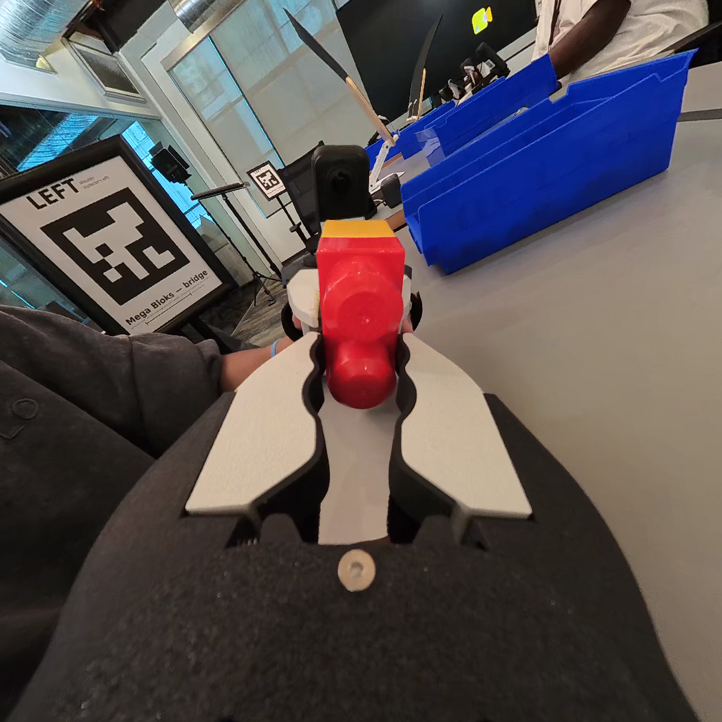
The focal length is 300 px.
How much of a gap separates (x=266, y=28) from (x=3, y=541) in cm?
541.8

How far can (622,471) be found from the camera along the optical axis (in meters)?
0.161

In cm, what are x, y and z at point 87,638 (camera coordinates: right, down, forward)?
(-4.1, 4.1, 4.5)

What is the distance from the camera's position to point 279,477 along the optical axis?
6.8 centimetres

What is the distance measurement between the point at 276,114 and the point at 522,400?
5278 millimetres

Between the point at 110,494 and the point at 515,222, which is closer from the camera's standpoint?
the point at 110,494

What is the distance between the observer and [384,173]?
141.7cm

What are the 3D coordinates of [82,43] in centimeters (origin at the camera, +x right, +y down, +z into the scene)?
(-286.1, -325.9, 311.3)

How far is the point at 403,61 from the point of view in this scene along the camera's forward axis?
295.4 cm

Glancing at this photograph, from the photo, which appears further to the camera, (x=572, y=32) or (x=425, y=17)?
(x=425, y=17)

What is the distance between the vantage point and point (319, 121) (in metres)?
4.123

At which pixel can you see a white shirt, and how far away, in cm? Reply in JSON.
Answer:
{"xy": [653, 30], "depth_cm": 80.1}

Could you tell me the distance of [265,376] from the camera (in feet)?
0.325

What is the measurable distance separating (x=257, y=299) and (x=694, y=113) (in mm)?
4280

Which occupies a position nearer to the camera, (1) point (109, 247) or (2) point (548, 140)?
(2) point (548, 140)

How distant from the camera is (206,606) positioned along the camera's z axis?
0.148ft

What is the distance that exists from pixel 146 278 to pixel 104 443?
373 mm

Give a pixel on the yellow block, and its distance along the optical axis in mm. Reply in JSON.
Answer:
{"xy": [357, 228], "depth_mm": 126}

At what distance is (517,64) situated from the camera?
3.449 metres

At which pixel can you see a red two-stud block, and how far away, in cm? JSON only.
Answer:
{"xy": [359, 297], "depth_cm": 10.1}
